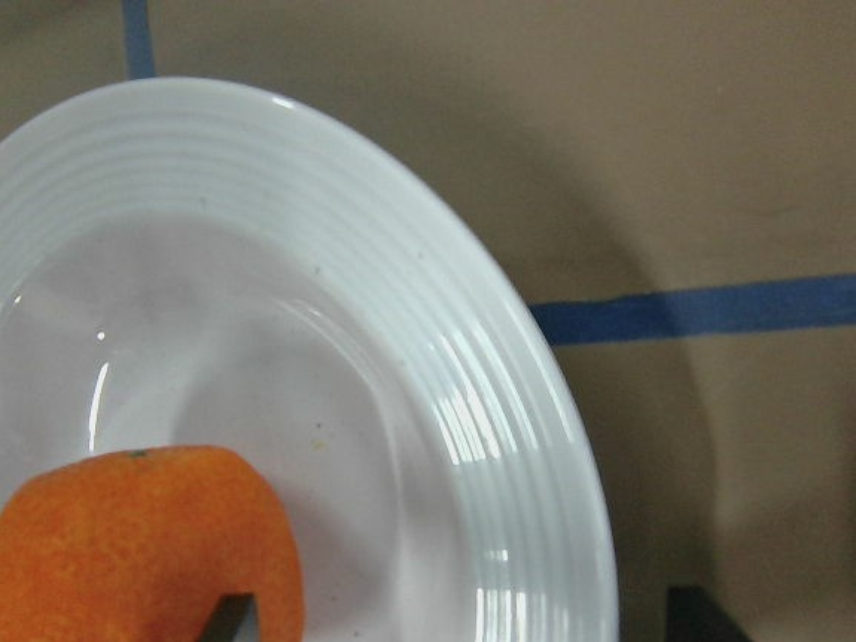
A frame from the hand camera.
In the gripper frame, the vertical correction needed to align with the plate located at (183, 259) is 80 millimetres up.
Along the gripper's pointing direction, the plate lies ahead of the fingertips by 21 millimetres.
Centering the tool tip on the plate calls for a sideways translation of 67 millimetres left.
